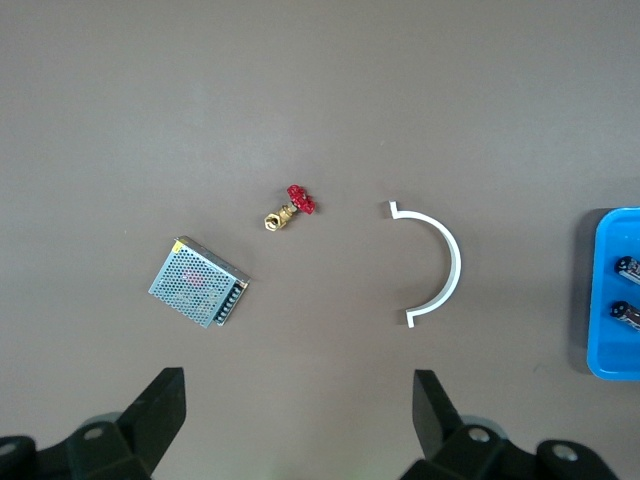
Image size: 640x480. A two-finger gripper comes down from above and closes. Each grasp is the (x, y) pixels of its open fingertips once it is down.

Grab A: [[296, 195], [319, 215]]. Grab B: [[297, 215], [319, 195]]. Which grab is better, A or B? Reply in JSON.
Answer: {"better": "B", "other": "finger_hits_object"}

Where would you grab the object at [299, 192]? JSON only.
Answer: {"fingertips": [[292, 207], [312, 190]]}

